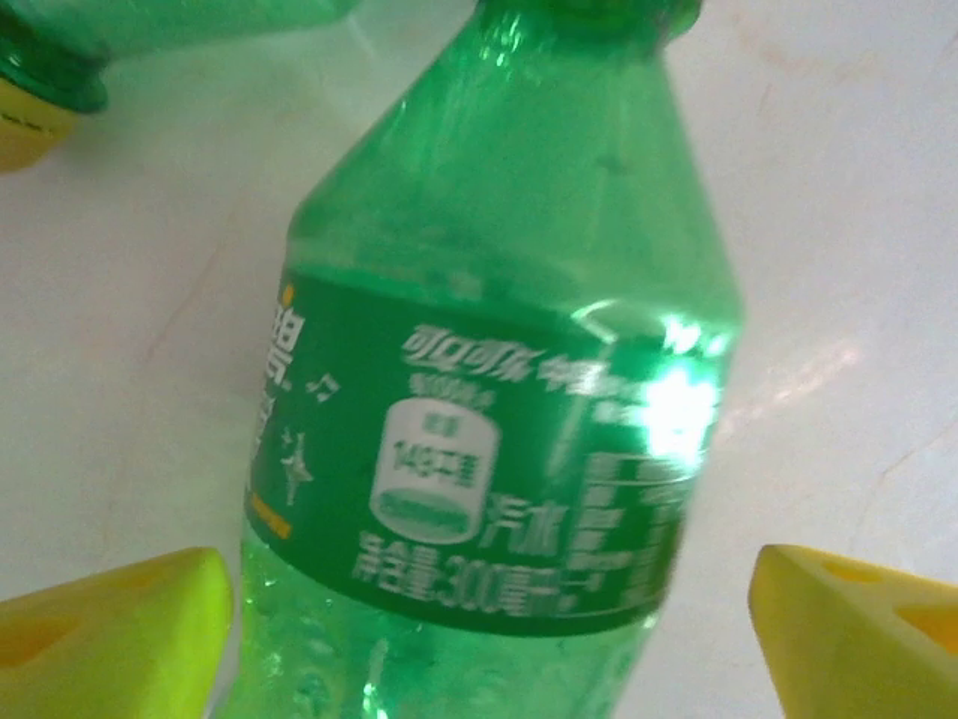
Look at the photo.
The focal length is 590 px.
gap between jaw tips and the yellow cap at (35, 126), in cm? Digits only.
9.6
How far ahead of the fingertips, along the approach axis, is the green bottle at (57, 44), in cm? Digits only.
2.3
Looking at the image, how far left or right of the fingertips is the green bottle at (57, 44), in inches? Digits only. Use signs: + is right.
-2.4
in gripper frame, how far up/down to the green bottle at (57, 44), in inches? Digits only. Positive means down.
-3.0
